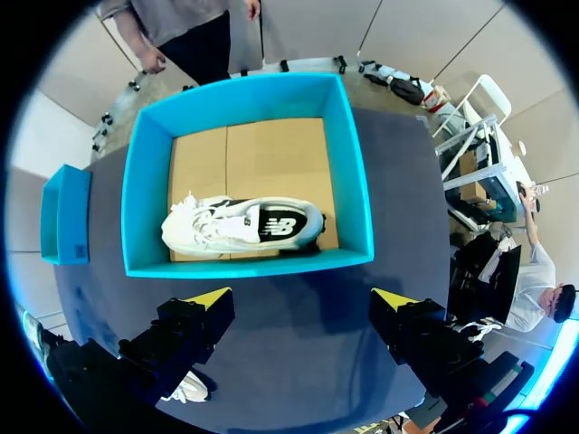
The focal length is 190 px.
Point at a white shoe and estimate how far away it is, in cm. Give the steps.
Position in the image: (244, 225)
Edges: (242, 252), (243, 200)
Span in pixels = √((243 − 242)² + (252 − 200)²) = 52 px
Real span ≈ 7.4 cm
Distance from the camera = focal length × real span / span in pixels = 190 × 7.4 / 52 = 27.0 cm
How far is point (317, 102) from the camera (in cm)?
32.2
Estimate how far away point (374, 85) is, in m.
1.296
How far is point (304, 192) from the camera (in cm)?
36.5
